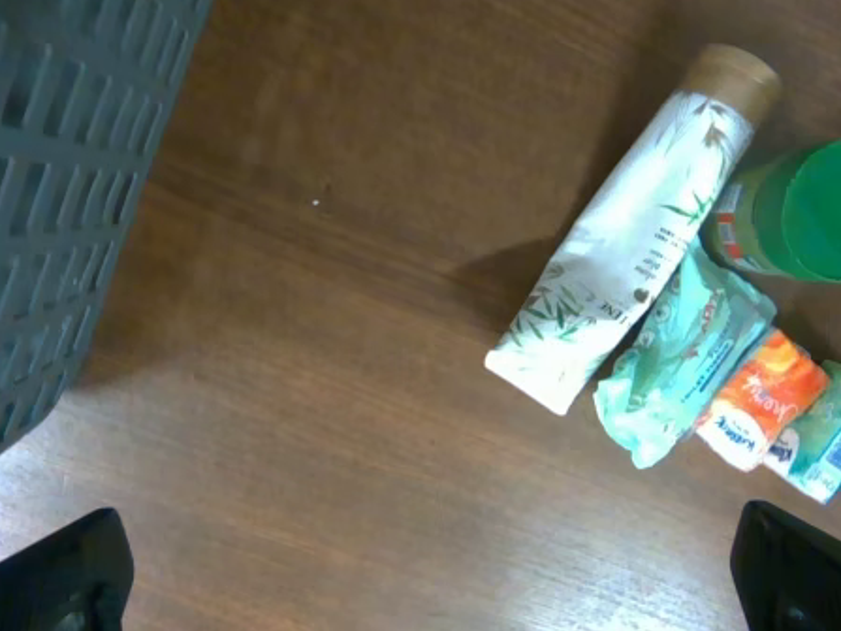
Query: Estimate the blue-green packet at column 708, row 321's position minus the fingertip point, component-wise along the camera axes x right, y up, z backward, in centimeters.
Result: (14.8, 3.5, -23.3)
